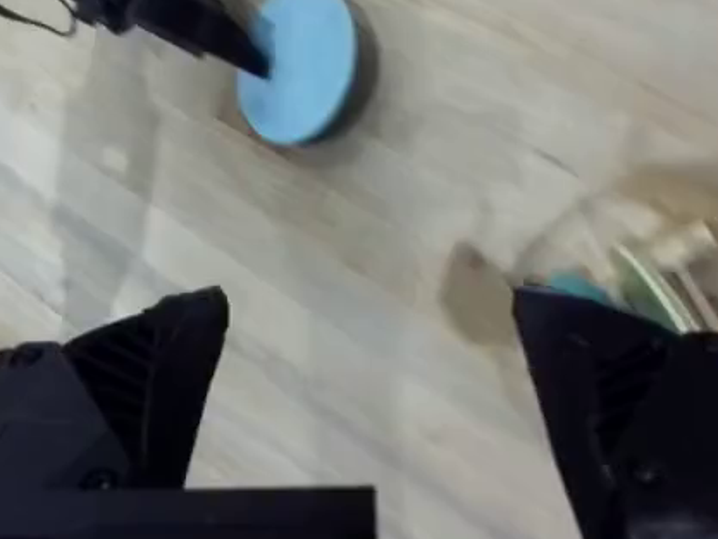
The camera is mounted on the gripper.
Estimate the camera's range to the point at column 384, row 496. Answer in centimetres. 47.7 centimetres
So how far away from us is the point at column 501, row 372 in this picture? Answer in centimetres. 43.8 centimetres
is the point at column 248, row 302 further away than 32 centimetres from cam yes
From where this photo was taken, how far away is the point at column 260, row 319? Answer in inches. 19.8 inches
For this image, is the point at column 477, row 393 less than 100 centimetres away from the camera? yes
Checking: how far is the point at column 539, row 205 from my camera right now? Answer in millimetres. 419 millimetres
